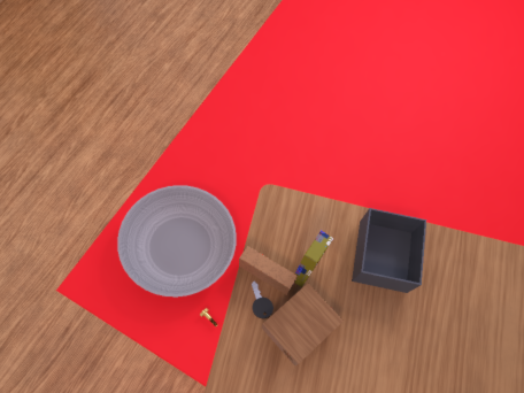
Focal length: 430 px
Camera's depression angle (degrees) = 65
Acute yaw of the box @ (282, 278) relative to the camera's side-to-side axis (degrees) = 31
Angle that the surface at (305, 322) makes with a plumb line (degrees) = 90
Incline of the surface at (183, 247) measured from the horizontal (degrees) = 0
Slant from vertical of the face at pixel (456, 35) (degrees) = 90
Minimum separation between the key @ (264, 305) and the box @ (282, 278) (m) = 0.006
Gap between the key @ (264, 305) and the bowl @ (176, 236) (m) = 0.043
